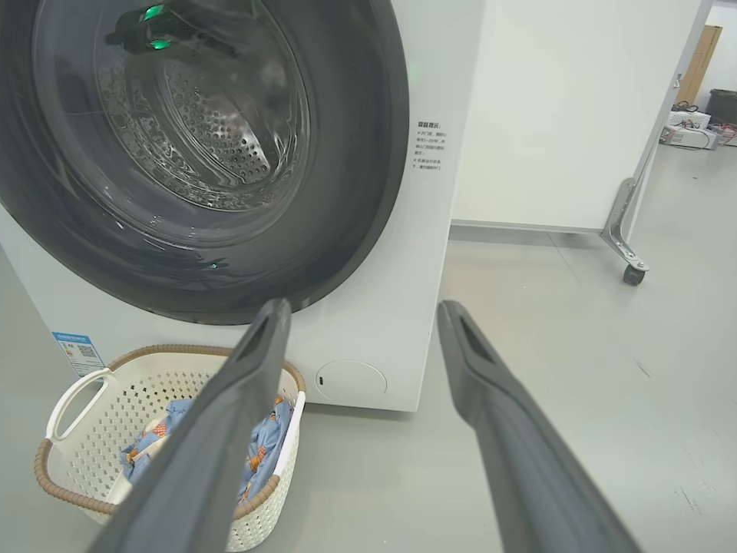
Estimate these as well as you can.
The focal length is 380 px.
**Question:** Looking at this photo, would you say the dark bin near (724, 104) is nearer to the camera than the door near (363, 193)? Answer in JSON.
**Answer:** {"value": false}

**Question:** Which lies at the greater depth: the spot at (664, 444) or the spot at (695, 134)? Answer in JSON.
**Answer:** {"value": "spot at (695, 134)"}

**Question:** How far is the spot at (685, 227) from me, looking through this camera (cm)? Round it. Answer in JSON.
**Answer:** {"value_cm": 125}

